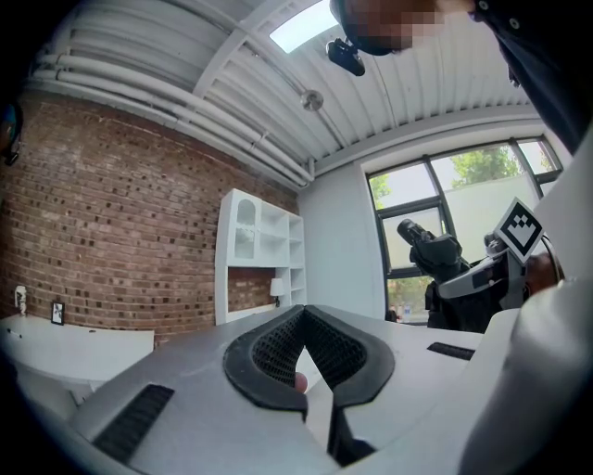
From the lens, point (212, 216) is about 122 centimetres away.
Between point (213, 229) and point (181, 288), the nearer to the camera turns out to be point (181, 288).
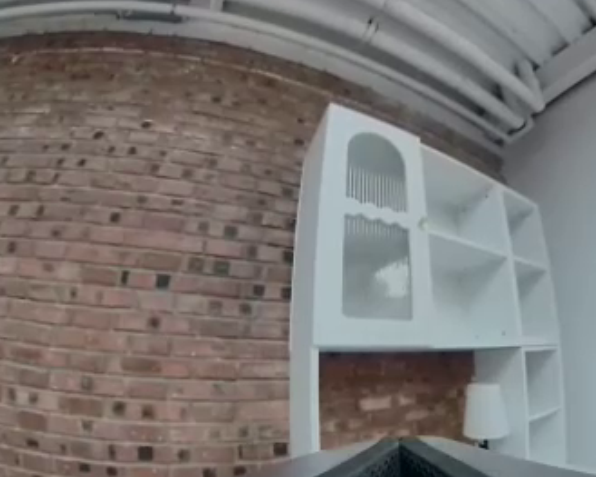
From the lens, point (274, 363) is about 77 centimetres away.
Between point (247, 314) and point (321, 58), the nearer to the camera turns out to be point (247, 314).
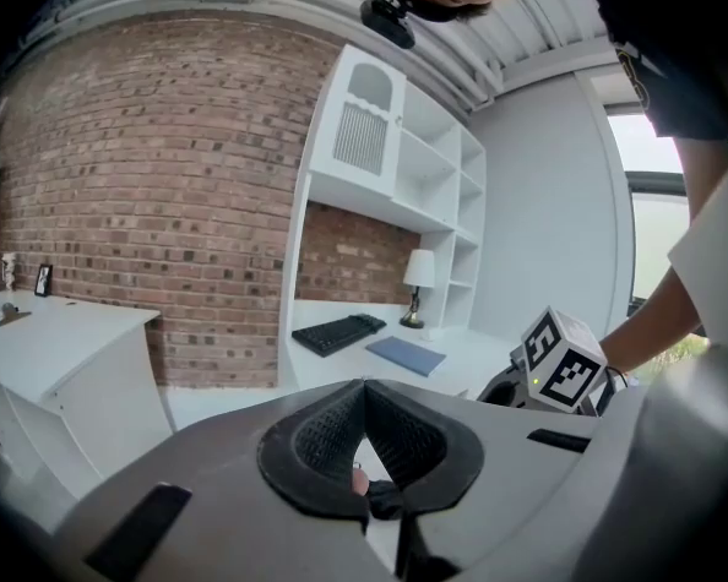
From the lens, point (332, 327) is about 62 centimetres away.
Between point (408, 200) and point (202, 295), the nearer to the camera turns out to be point (202, 295).
